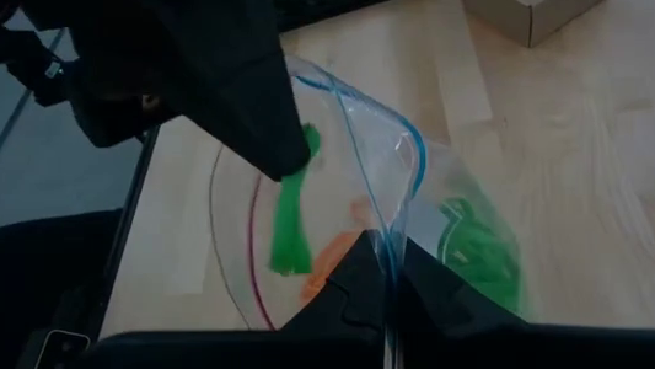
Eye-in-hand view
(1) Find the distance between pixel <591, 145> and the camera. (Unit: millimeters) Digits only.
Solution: 327
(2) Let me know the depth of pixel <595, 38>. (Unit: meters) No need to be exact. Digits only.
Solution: 0.38
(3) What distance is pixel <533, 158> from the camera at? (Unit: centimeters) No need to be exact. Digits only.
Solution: 34
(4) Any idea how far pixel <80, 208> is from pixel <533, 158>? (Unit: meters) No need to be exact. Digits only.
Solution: 1.82
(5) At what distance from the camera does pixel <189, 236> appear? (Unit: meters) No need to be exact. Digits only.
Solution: 0.44
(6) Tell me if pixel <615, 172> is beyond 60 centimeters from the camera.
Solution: No
